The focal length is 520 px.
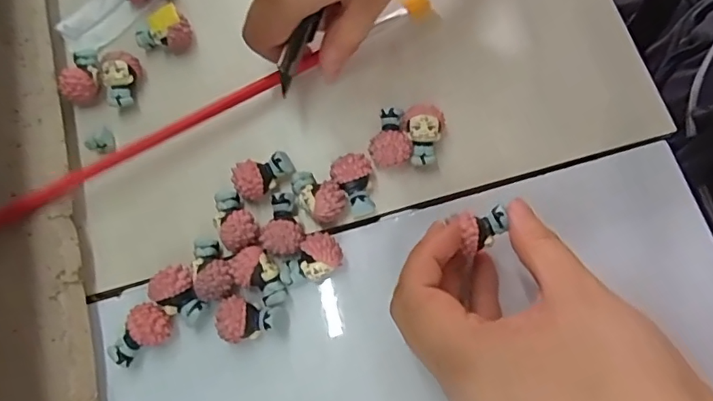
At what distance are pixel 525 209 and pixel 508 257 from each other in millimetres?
35

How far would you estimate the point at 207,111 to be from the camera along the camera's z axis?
25.7 cm

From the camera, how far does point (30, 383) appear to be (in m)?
0.228

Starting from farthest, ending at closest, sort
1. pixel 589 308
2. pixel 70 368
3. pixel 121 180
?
pixel 121 180 → pixel 70 368 → pixel 589 308

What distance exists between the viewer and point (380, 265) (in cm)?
25.1

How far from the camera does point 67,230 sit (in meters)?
0.247

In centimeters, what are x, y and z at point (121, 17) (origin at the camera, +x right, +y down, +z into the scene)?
(-13.4, -10.5, 29.2)

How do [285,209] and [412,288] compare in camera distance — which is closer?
[412,288]

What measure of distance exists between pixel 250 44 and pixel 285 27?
0.092 feet

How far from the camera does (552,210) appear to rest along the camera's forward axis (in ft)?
0.815

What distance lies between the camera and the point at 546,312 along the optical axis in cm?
18.2

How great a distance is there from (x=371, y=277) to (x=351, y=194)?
1.64 inches

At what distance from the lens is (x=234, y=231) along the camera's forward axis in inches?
9.29

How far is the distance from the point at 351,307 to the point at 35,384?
0.141 meters

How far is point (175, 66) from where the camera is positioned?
28.8 centimetres

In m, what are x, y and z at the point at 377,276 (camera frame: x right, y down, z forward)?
(0.010, 0.036, 0.251)

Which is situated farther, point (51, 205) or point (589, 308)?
point (51, 205)

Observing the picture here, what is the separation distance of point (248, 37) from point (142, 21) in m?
0.089

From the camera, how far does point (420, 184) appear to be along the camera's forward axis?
0.837 feet

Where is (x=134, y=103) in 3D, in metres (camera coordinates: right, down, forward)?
(-0.118, -0.052, 0.275)

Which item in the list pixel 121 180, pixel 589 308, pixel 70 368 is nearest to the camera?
pixel 589 308

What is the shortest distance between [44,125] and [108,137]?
0.030 meters
